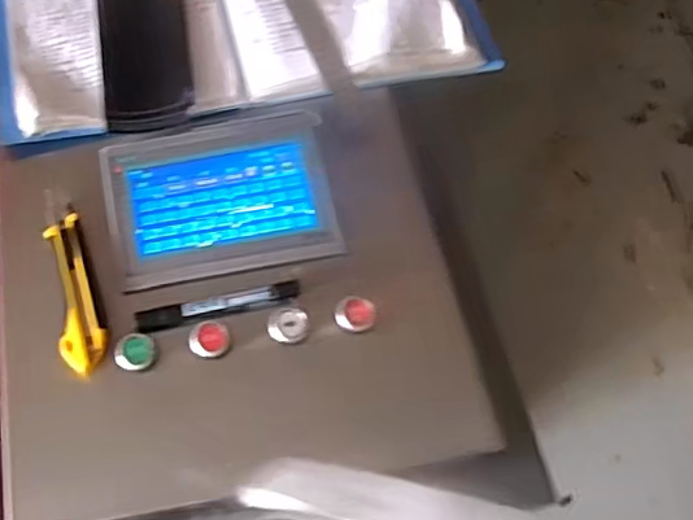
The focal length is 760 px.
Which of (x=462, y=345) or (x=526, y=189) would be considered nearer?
(x=462, y=345)

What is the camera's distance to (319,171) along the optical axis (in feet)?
2.242

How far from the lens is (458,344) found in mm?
640

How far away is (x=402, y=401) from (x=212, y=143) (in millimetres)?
278

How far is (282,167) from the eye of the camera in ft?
2.229

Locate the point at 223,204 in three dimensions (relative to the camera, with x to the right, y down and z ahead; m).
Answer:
(-0.109, -0.049, 0.655)

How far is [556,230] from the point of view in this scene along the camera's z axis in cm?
149.3

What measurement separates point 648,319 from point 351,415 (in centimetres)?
98.7

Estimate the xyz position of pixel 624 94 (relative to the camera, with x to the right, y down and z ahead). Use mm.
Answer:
(544, -337, 1609)

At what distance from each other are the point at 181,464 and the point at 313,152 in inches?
11.55

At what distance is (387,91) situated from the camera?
699 millimetres

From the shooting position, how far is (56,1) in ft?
2.335

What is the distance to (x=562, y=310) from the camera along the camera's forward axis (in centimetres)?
144.6

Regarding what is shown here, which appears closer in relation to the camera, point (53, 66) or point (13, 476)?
point (13, 476)

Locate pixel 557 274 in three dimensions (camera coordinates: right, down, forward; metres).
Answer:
(0.370, 0.021, 1.462)

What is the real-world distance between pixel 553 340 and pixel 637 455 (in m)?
0.224

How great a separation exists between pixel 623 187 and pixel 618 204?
1.53 inches

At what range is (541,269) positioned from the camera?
1458mm

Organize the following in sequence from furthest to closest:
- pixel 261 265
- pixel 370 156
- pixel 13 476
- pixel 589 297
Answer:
pixel 589 297 > pixel 370 156 > pixel 261 265 > pixel 13 476

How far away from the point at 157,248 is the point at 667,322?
110.3cm

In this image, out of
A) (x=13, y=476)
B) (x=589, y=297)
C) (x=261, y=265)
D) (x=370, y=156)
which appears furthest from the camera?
(x=589, y=297)

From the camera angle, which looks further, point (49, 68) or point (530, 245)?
point (530, 245)

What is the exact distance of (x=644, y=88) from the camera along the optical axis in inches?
64.17
